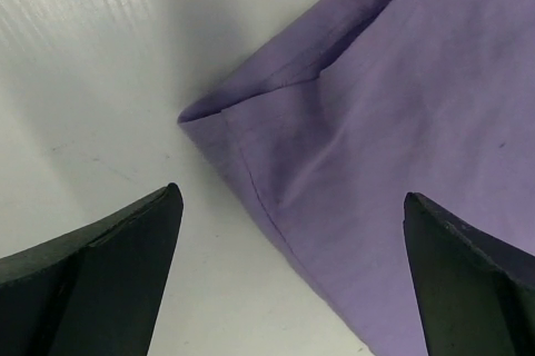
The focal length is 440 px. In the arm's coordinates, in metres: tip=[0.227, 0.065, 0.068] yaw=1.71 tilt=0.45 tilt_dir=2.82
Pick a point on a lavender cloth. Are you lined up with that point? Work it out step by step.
Lavender cloth: pixel (482, 72)
Going straight down, the gripper lands at: (270, 126)
Gap right in the image ≈ 0.102 m
Gap up in the image ≈ 0.021 m
Image right, in the arm's axes = (cos(yaw), sin(yaw)) = (cos(1.71), sin(1.71)) = (-0.139, 0.990)
Image up, in the arm's axes = (-sin(yaw), cos(yaw)) = (-0.990, -0.139)
Move = gap right · image right + gap up · image up = 0.102 · (-0.139, 0.990) + 0.021 · (-0.990, -0.139) = (-0.035, 0.098) m
New position = tip + move = (0.227, 0.065) + (-0.035, 0.098) = (0.192, 0.163) m
Length of the move = √((-0.035)² + 0.098²) = 0.104 m
Lined up (within 0.02 m)? 0.104 ≥ 0.02, so no
